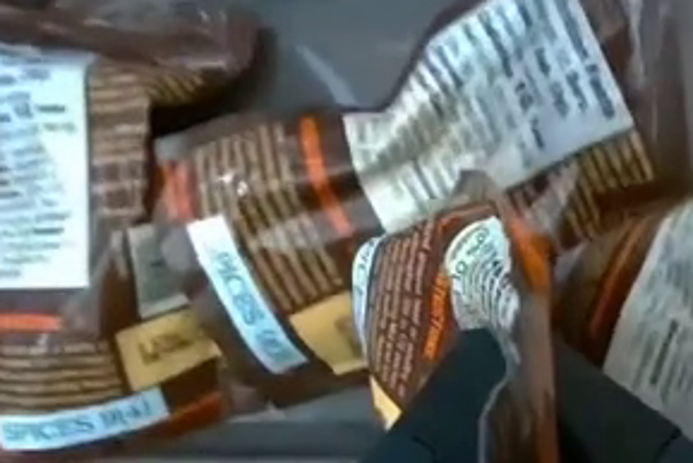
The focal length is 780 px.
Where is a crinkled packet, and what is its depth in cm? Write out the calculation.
Position in the image: (87, 358)
Endpoints: (94, 3), (94, 452)
Size in pixels = 452 - 3 = 449 px
True size ≈ 10.6 cm
Distance = focal length × true size / size in pixels = 780 × 10.6 / 449 = 18.4 cm
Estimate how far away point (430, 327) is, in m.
0.123
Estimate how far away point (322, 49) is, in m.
0.195
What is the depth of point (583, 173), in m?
0.160
